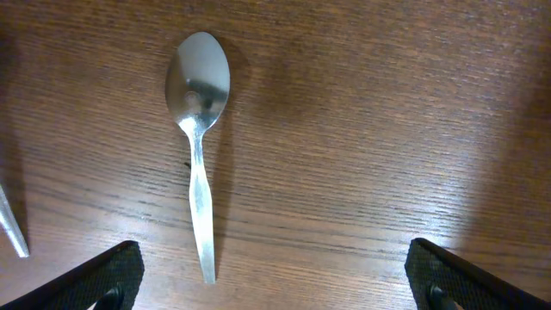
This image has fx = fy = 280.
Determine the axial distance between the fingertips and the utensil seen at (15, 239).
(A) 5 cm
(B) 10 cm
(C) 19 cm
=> (A)
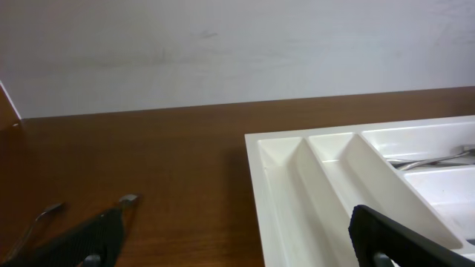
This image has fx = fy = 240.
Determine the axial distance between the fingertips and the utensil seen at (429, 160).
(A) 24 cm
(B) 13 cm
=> (A)
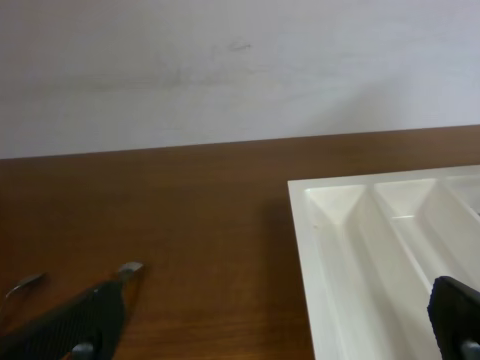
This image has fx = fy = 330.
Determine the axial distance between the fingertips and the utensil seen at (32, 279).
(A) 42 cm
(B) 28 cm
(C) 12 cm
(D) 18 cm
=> (D)
